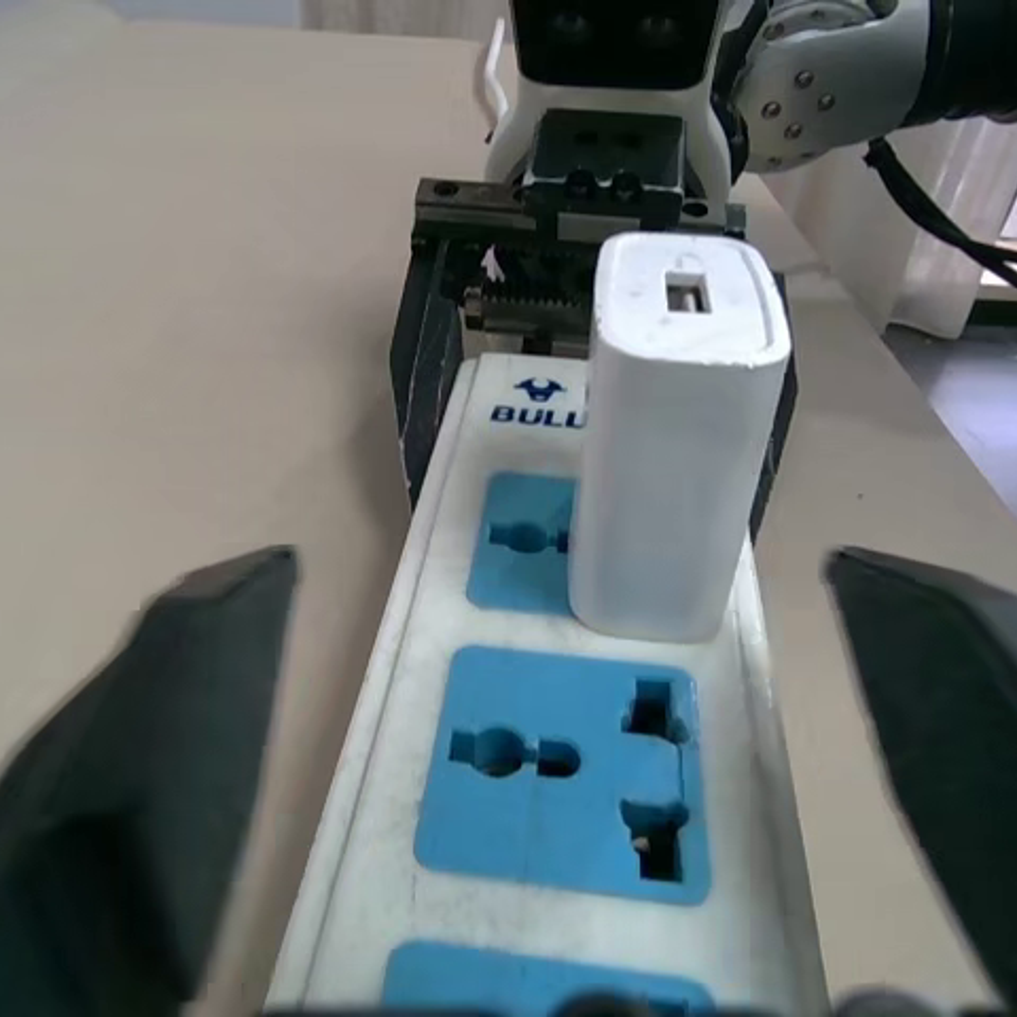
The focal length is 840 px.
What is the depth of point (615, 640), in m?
0.123
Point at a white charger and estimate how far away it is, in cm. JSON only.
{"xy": [681, 445], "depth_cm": 10.5}
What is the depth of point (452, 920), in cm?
9.1
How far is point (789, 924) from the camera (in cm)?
9.1
